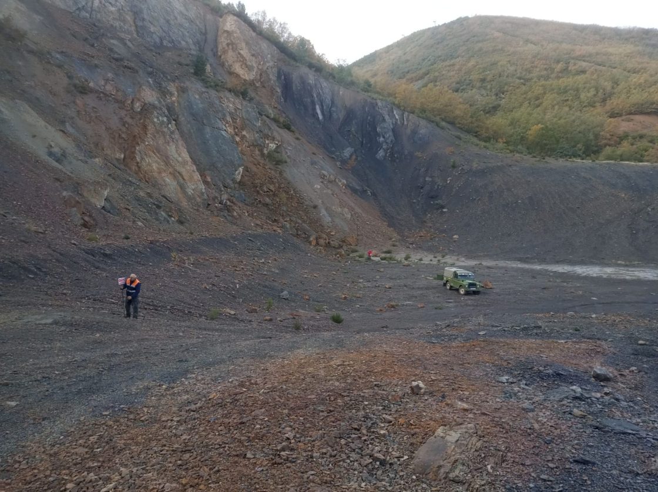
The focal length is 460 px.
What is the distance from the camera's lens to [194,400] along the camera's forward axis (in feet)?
20.3

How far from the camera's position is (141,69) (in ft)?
93.5

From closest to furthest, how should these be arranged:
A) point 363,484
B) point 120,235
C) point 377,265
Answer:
point 363,484, point 120,235, point 377,265

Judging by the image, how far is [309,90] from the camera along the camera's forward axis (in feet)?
149

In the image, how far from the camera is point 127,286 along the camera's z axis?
10836 millimetres

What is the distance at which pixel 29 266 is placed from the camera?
38.6 feet

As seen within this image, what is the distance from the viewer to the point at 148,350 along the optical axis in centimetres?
865

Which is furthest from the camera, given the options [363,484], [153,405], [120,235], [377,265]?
[377,265]

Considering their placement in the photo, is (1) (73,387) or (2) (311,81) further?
(2) (311,81)

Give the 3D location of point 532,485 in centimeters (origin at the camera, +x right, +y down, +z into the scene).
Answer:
(198, 233, 444)

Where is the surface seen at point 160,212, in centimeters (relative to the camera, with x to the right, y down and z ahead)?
(-737, -145, 1991)

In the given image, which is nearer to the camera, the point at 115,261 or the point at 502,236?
the point at 115,261

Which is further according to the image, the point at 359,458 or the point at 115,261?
the point at 115,261

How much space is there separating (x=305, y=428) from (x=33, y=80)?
24.4 meters

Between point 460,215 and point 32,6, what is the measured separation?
3307cm

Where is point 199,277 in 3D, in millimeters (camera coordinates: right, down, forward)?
(-4306, 1064, 15172)

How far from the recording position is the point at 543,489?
4406 millimetres

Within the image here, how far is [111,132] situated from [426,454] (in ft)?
77.0

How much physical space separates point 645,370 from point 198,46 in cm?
3831

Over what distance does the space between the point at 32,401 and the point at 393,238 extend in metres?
29.6

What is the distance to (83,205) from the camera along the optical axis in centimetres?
1641

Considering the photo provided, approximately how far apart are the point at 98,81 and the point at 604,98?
62840 mm

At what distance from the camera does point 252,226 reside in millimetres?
24734
